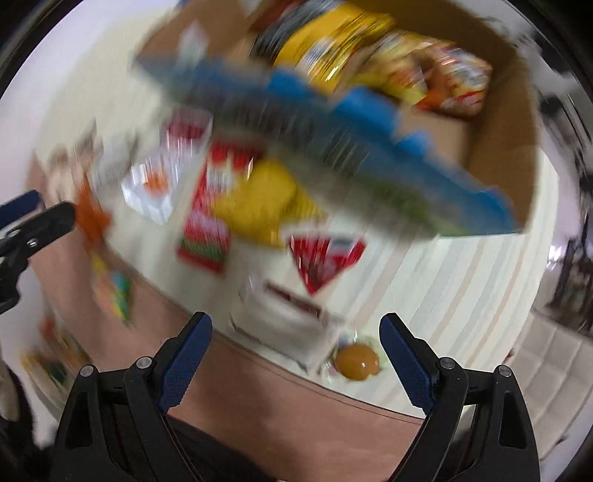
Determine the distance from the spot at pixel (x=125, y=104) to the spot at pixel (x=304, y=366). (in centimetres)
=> 43.5 cm
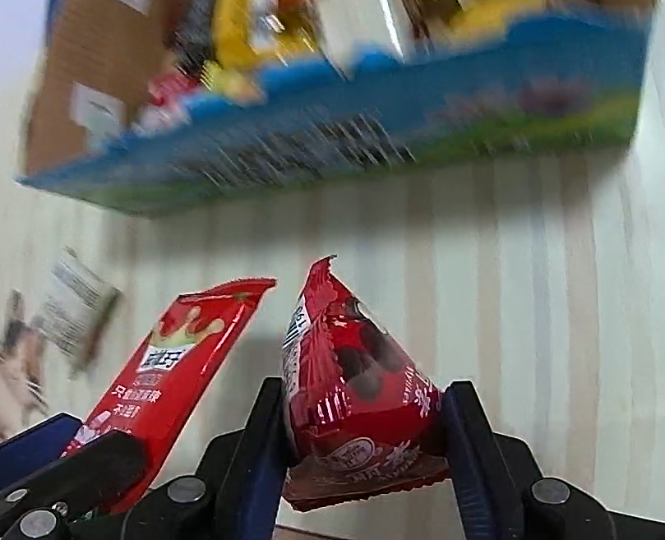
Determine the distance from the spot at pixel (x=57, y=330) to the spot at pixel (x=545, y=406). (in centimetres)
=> 38.0 cm
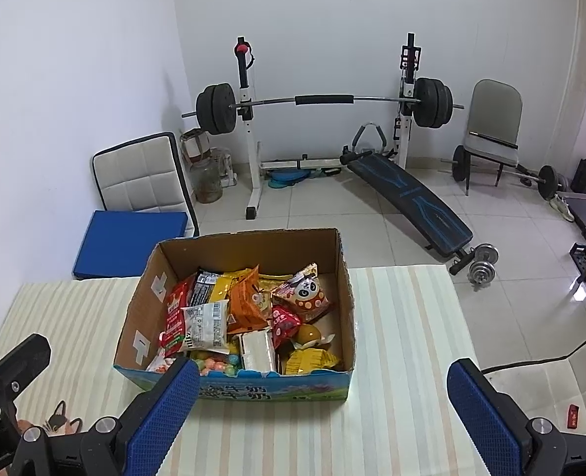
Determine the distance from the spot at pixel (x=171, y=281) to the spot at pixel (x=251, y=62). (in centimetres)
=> 153.1 cm
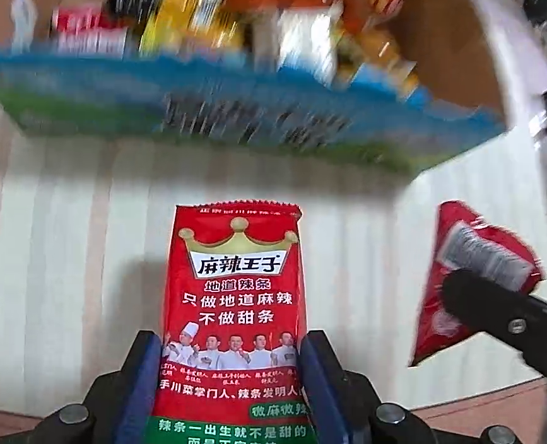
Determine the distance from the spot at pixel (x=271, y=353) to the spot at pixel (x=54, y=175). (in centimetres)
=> 22.1 cm
